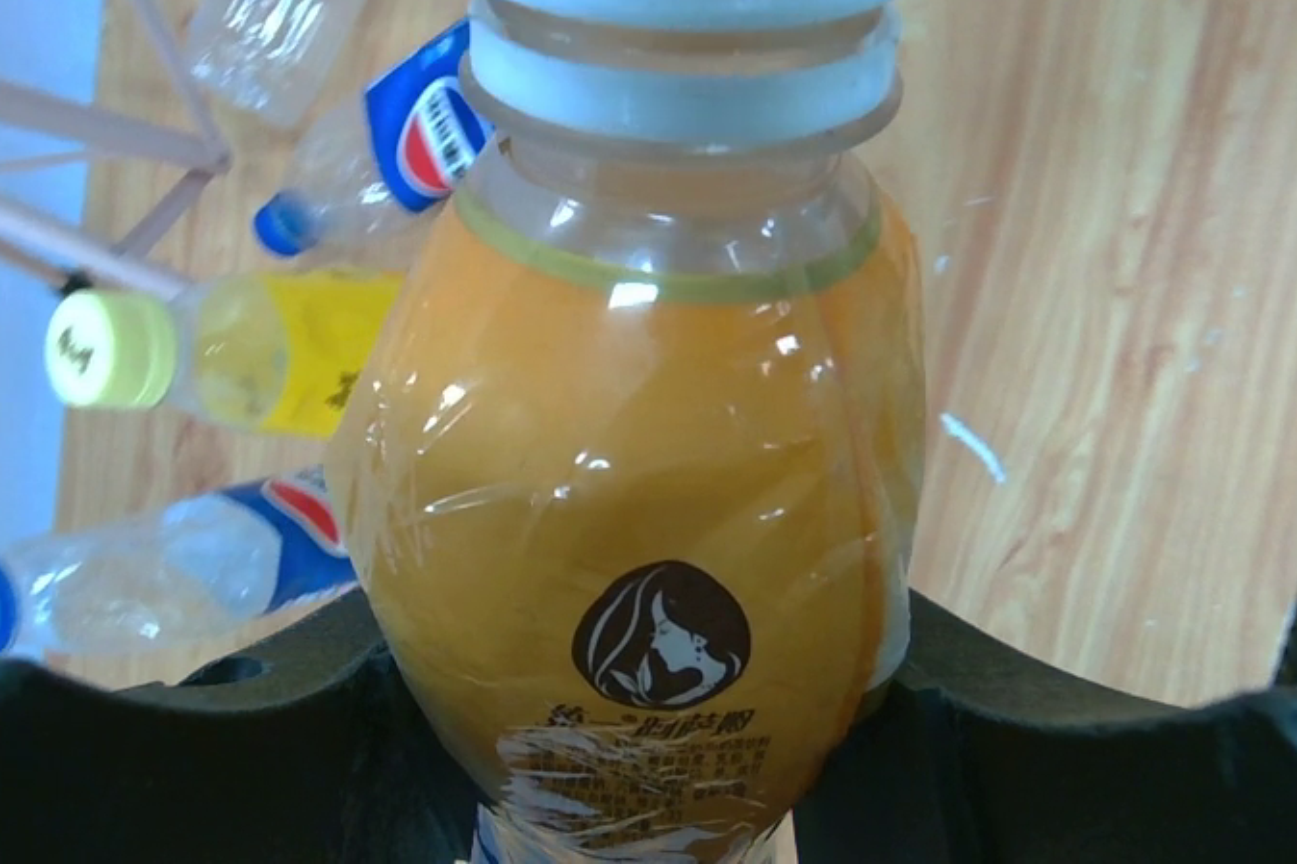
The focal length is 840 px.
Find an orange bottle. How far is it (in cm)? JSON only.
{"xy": [645, 462], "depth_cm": 5.6}
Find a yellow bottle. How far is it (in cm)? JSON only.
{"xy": [260, 349], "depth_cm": 23.6}
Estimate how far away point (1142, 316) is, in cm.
29.2
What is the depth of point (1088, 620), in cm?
30.3
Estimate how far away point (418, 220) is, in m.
0.43
